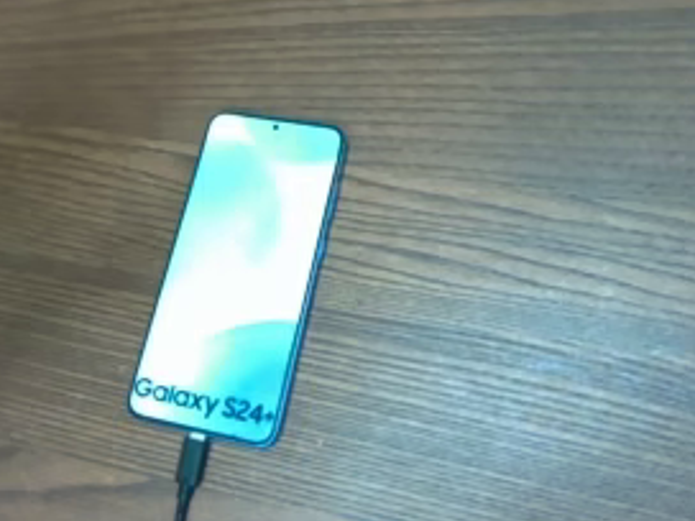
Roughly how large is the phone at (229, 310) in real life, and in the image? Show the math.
True size: about 15.6 cm
Opposite edges: (201, 430), (275, 117)
Size in pixels = sqrt((275 - 201)^2 + (430 - 117)^2) = 322 px
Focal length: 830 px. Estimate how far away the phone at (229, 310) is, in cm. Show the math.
Distance from the camera = focal length * true size / size in pixels = 830 * 15.6 / 322 = 40.2 cm
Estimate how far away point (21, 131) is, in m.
0.46
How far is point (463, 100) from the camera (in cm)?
42.6
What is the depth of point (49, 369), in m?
0.41
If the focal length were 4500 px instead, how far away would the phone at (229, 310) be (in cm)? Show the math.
Distance from the camera = focal length * true size / size in pixels = 4500 * 15.6 / 322 = 218.0 cm
